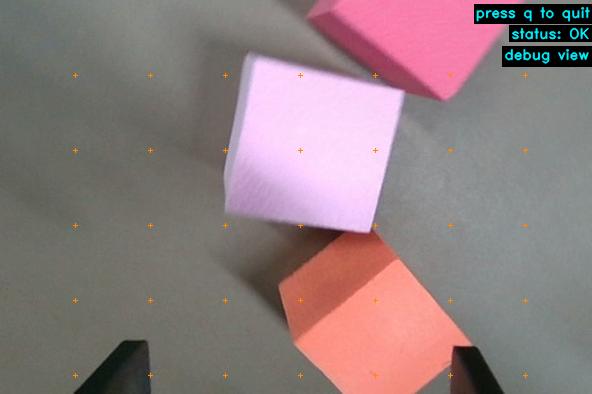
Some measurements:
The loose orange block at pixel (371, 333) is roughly 3.2 in across.
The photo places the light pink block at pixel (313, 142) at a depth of 7.8 in.
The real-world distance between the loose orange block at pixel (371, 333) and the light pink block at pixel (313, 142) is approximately 3.6 in.
